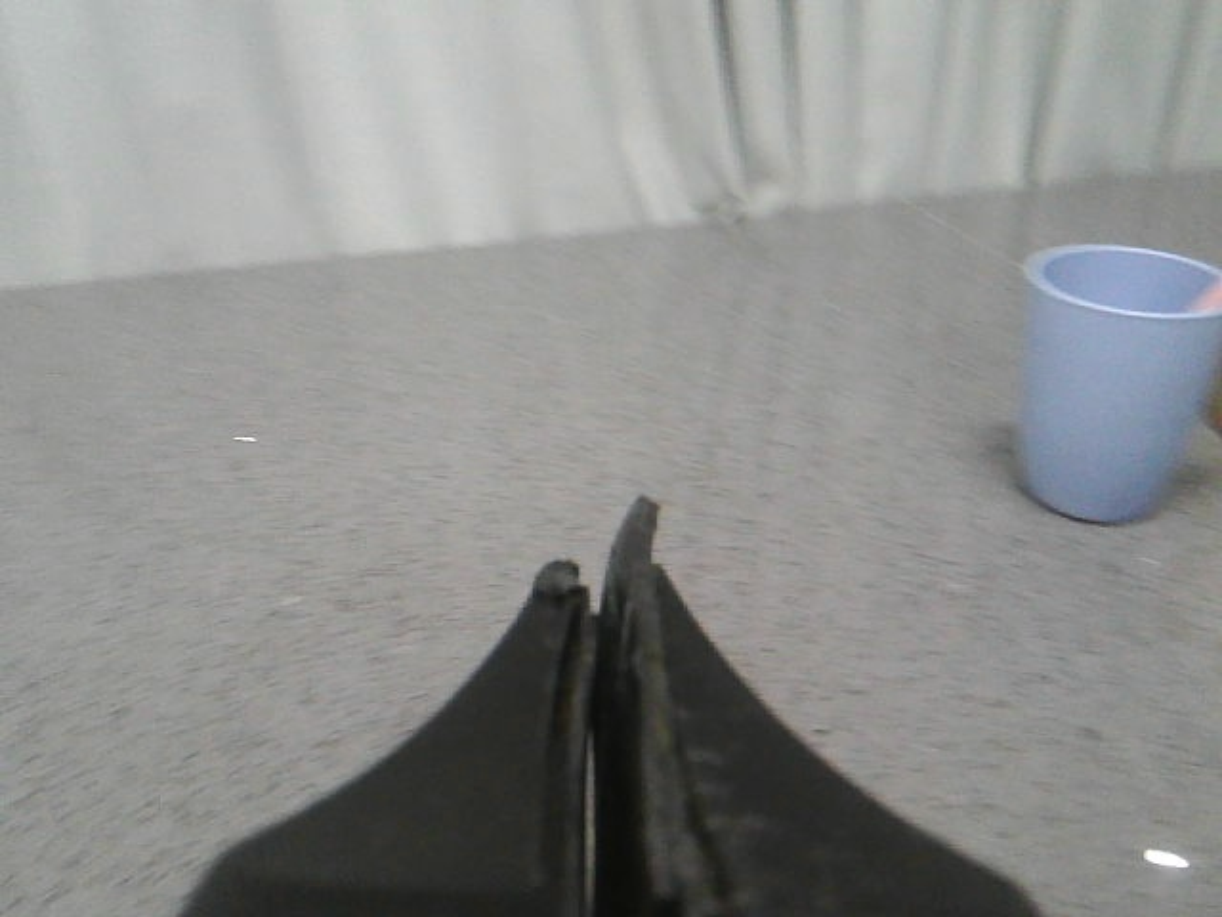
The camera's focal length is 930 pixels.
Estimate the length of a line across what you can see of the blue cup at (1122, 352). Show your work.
True size ≈ 12.1 cm
Opposite edges: (1116, 522), (1126, 248)
Apparent size = √((1126 − 1116)² + (522 − 248)²) = 274 px
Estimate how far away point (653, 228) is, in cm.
78.9
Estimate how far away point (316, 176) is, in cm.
71.5
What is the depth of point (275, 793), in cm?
30.7
